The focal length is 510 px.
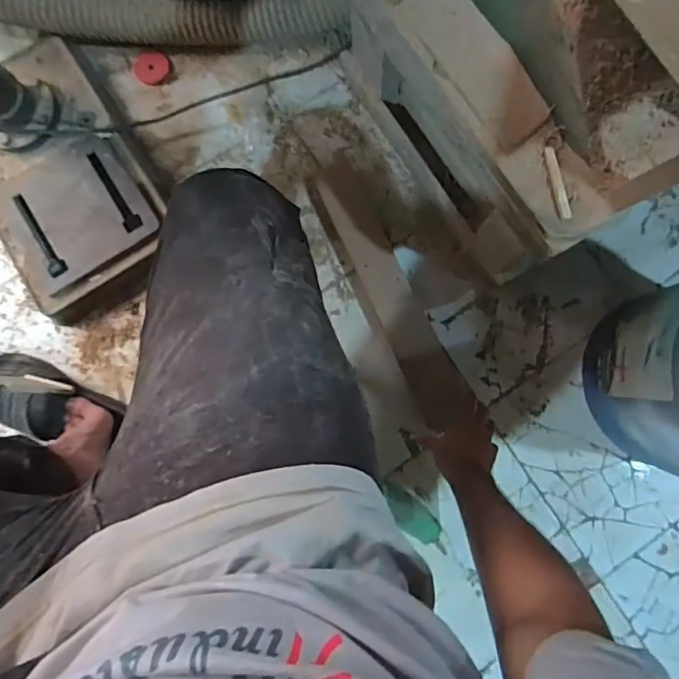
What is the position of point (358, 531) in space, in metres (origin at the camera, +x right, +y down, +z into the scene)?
(0.015, 0.137, 0.393)

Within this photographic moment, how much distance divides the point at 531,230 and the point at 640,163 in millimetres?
121

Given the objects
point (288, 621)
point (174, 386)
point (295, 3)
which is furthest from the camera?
point (295, 3)

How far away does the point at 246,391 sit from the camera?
1.400 ft

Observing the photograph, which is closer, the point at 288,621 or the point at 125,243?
the point at 288,621

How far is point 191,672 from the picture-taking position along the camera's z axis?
0.937 ft

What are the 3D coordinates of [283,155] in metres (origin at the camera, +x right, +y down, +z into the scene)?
(-0.096, -0.323, 0.863)

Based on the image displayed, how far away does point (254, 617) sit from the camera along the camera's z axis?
1.056 feet

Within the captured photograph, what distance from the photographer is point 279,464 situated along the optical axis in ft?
1.384

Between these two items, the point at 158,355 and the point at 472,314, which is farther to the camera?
the point at 472,314

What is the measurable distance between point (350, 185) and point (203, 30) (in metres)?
0.368

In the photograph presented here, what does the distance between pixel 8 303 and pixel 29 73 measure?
385 mm

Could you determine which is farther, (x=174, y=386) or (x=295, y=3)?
(x=295, y=3)

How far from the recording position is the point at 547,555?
44.1 centimetres

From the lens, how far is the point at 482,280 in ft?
2.753

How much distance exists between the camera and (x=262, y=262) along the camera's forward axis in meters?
0.477

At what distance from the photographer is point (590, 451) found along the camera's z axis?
79.7cm

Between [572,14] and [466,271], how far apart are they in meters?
0.494

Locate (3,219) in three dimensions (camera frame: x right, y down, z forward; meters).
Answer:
(-0.536, -0.196, 0.836)

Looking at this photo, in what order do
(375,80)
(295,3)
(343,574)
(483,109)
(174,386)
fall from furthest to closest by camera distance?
(295,3) → (375,80) → (483,109) → (174,386) → (343,574)

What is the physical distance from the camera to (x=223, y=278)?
0.463 m

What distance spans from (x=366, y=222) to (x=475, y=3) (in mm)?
421

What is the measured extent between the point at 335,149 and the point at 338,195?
80mm
